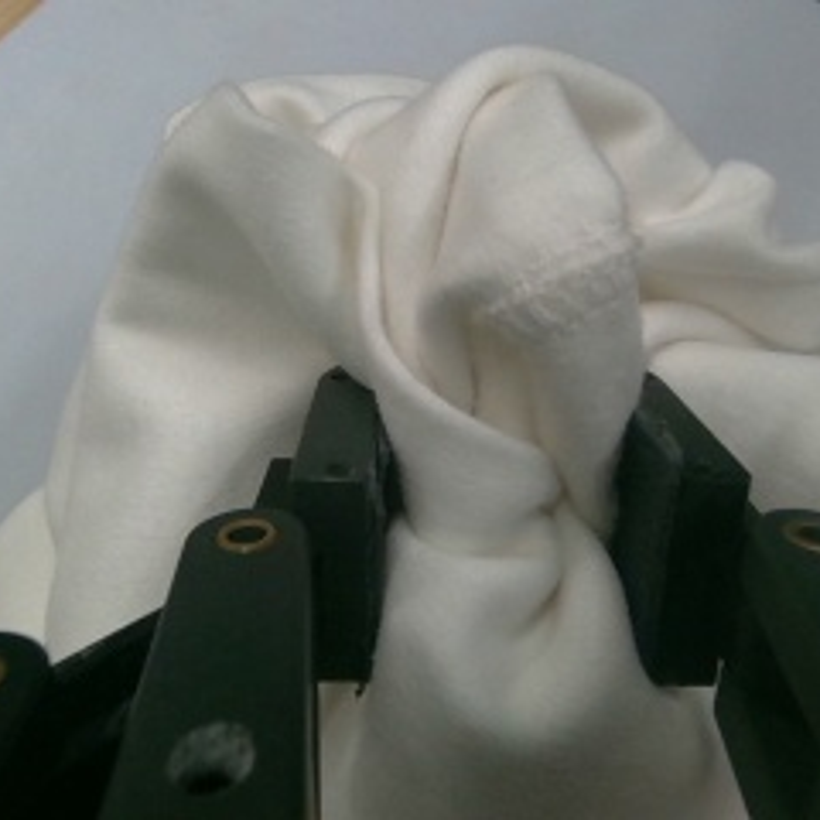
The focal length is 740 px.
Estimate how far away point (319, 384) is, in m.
0.095
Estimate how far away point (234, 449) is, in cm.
9.4
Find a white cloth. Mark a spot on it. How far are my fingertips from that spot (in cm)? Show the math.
Where the fingertips would meet: at (473, 423), depth ≈ 11.2 cm
White cloth: at (524, 295), depth ≈ 7.3 cm
Forward = object depth - fingertip depth = 7.3 - 11.2 = -3.9 cm
Right of the fingertips ≈ 0.2 cm
Down from the fingertips ≈ -1.3 cm
Distance = √(forward² + right² + down²) = √((-3.9)² + 0.2² + (-1.3)²) = 4.1 cm
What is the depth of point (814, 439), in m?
0.091
